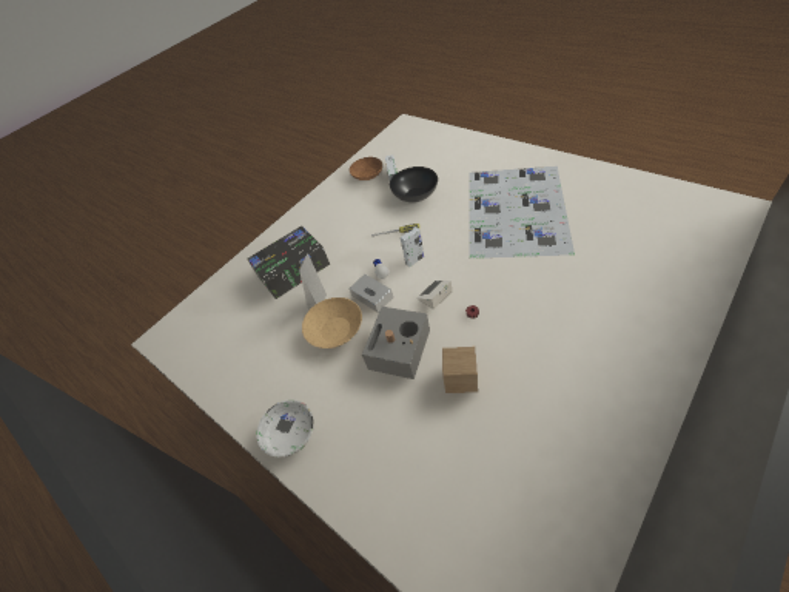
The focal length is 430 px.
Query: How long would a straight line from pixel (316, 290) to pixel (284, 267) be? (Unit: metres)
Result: about 0.10 m
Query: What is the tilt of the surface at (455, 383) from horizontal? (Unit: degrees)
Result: about 89 deg
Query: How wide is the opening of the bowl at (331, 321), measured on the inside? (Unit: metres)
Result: about 0.12 m
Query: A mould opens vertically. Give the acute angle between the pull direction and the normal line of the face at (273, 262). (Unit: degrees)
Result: about 0 deg
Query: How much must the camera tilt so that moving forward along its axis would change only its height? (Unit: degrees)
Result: about 40 deg
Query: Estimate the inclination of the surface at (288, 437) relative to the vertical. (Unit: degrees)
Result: about 90 deg
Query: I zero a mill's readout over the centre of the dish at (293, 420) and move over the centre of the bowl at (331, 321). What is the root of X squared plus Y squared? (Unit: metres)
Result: about 0.21 m
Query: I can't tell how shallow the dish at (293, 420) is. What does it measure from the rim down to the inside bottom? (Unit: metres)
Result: about 0.02 m
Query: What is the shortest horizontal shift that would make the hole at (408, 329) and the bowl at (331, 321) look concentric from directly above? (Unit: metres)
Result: about 0.16 m
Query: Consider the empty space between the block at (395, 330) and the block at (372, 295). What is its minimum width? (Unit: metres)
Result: about 0.03 m
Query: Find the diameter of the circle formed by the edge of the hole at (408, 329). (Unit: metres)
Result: about 0.03 m
